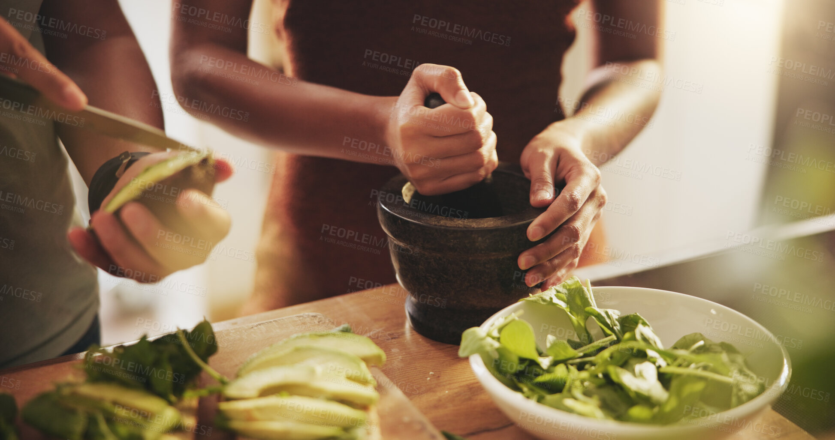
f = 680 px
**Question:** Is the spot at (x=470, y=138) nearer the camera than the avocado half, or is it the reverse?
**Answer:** The avocado half, by the look of it.

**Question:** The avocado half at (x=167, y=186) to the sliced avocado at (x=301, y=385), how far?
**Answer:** approx 195 mm

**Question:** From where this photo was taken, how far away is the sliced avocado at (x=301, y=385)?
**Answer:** That's 464 mm.

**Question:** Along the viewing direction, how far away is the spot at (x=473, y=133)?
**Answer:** 646 mm.

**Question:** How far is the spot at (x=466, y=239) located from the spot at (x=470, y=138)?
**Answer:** 119 mm

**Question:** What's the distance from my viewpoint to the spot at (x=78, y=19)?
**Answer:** 722 mm, roughly.

